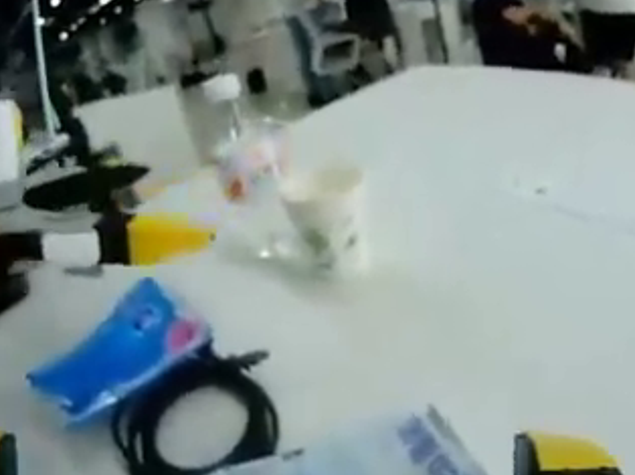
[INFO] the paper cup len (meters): 0.085
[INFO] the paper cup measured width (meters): 0.056
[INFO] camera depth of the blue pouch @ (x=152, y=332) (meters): 0.321
